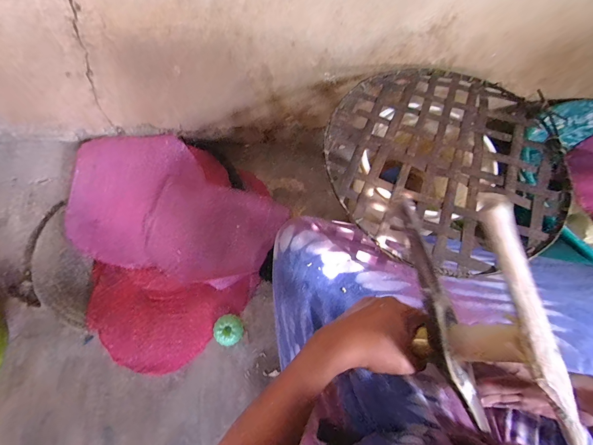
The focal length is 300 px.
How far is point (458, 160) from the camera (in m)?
0.496
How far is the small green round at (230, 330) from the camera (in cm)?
61.7
